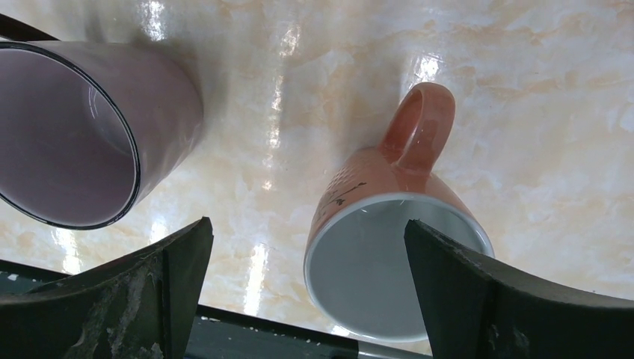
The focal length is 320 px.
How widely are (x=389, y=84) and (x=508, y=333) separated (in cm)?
16.5

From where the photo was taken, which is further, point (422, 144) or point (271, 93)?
point (271, 93)

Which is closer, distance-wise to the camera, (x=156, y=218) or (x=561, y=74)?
(x=561, y=74)

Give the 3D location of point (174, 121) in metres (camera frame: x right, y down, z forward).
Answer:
(-0.078, -0.033, 0.176)

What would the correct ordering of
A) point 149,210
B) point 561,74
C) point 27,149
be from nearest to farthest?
point 27,149 → point 561,74 → point 149,210

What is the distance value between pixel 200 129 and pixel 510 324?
0.206 m

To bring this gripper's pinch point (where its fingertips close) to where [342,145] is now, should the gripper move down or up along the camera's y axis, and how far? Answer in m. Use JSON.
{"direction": "up", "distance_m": 0.046}

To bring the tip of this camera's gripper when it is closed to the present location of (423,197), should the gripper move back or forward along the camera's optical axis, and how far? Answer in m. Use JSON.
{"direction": "back", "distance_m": 0.026}

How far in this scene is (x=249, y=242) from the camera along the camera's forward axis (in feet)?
0.872

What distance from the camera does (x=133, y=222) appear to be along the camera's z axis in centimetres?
26.7

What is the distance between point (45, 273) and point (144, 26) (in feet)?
0.833

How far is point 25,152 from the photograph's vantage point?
172 mm

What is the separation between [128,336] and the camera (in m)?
0.080

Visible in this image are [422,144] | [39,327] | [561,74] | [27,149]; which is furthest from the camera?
[561,74]

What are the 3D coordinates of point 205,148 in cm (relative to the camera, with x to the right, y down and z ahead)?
(-8.1, -2.4, 23.4)

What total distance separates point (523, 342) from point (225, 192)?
21.6cm

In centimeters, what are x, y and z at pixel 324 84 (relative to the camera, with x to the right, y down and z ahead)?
(0.5, -6.3, 20.9)

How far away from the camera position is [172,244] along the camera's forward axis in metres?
0.107

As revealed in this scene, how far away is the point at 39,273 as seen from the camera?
0.300 metres

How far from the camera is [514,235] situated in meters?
0.243

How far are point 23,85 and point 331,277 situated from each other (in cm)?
18.5

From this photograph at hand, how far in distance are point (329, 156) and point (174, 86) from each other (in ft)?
0.353

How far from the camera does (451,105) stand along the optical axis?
0.134 meters

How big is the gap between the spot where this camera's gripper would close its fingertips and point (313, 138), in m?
0.091

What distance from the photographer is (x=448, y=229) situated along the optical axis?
157 millimetres

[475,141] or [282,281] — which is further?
[282,281]

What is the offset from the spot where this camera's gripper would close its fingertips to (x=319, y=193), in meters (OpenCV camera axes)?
(0.006, -0.012, 0.093)
